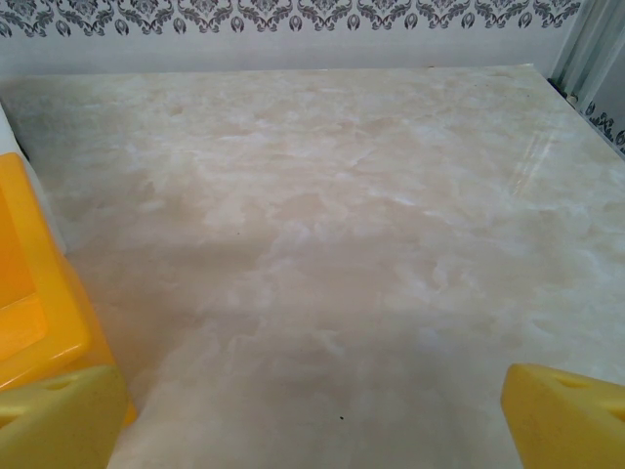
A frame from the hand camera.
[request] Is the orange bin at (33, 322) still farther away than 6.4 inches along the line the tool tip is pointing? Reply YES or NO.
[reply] NO
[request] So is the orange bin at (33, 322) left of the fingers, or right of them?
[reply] left
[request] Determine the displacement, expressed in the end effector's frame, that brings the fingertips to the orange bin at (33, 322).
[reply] left 5.8 inches, down 2.2 inches and forward 3.7 inches
